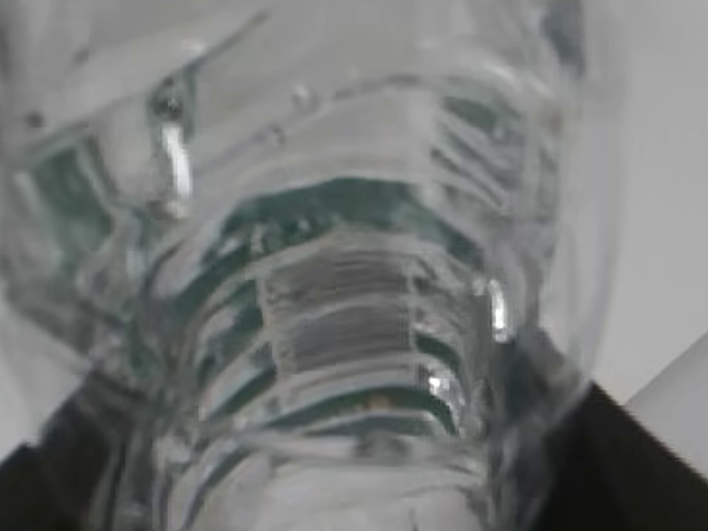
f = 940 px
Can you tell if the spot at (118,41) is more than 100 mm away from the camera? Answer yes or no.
yes

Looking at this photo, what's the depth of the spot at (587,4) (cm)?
approx. 29.0 cm

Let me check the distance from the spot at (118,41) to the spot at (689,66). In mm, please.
approx. 194 mm

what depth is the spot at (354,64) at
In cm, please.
approx. 27.2 cm

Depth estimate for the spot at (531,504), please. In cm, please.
approx. 10.3 cm

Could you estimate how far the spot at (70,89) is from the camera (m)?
approx. 0.249 m

